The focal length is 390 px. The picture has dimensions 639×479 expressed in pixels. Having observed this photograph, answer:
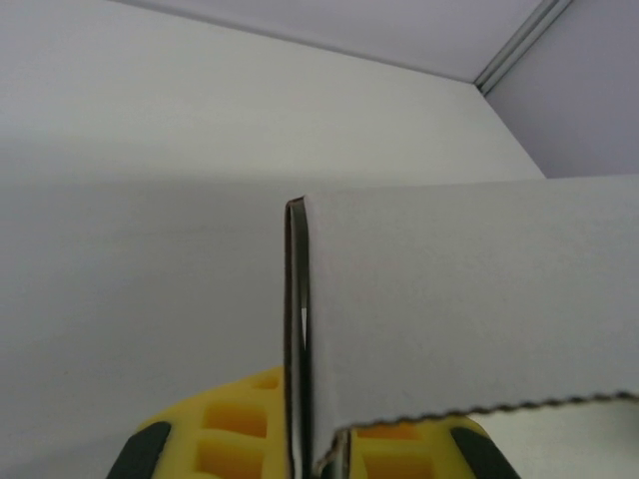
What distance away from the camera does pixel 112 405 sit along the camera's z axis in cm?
19.9

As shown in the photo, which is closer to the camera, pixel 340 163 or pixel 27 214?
pixel 27 214

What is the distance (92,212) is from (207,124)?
136 mm

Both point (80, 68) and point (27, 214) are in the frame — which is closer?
point (27, 214)

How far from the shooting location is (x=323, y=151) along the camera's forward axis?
1.315 ft

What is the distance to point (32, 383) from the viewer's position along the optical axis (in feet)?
0.622

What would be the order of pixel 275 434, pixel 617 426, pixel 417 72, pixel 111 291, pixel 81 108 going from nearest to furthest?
1. pixel 275 434
2. pixel 111 291
3. pixel 81 108
4. pixel 617 426
5. pixel 417 72

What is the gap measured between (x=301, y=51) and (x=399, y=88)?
16.0 centimetres

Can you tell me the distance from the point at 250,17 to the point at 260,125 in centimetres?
20.1

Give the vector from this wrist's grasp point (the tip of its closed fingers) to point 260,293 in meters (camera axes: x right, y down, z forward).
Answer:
(-0.041, 0.004, 0.182)

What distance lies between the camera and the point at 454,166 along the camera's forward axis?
51.1 cm

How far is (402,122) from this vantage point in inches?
20.20

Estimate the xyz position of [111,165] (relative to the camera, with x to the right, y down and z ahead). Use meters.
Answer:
(-0.147, -0.053, 0.279)

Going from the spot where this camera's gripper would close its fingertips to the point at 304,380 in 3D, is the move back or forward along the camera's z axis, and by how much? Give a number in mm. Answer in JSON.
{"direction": "back", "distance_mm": 27}

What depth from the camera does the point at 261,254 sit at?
0.963 ft

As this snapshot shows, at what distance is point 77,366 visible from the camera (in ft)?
0.662

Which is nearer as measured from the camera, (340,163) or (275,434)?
(275,434)

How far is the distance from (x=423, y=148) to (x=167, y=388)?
1.348 ft

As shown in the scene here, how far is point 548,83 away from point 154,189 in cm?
67.2

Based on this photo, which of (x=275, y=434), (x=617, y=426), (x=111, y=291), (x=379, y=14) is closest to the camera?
(x=275, y=434)

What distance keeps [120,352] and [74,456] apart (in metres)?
0.052

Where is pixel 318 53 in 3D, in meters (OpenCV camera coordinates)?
(0.002, -0.247, 0.516)

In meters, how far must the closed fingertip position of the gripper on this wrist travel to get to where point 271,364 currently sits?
0.166

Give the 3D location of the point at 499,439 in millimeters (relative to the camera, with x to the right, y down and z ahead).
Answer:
(140, 153, 296)

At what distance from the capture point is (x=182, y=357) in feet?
0.748

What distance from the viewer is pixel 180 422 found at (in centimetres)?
6.5

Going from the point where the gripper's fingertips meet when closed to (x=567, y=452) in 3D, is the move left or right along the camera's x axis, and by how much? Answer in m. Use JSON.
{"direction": "right", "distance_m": 0.205}
